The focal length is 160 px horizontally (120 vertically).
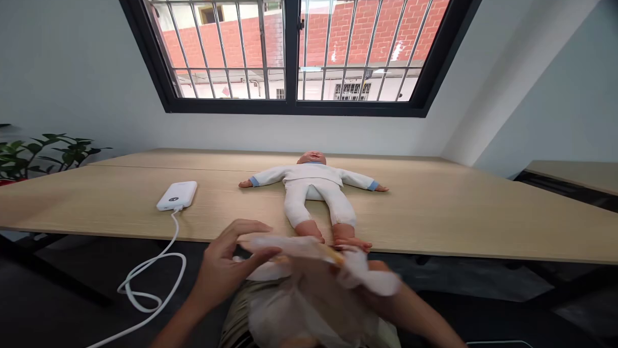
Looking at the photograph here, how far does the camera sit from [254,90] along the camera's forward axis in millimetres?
4652

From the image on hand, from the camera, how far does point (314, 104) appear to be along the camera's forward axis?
896 millimetres

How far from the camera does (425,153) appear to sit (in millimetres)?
1088

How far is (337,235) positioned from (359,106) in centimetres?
94.0

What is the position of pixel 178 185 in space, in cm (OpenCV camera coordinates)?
(-38.7, 4.6, 44.1)

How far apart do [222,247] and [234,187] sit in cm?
37.5

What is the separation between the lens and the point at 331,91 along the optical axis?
4.290m

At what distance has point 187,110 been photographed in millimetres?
853

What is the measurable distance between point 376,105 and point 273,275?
1.093 m

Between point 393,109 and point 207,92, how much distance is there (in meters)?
5.976

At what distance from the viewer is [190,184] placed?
1.515 feet

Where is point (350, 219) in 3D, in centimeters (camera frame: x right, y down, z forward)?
(8.1, 12.2, 32.7)

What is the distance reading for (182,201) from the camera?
0.388 metres

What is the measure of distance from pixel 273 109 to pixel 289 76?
21.5 cm

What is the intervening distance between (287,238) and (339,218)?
0.578 ft

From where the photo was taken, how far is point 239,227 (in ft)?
0.617

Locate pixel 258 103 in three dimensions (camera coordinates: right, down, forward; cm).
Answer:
(-28.8, -52.0, 87.4)

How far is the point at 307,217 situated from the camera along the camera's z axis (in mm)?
331
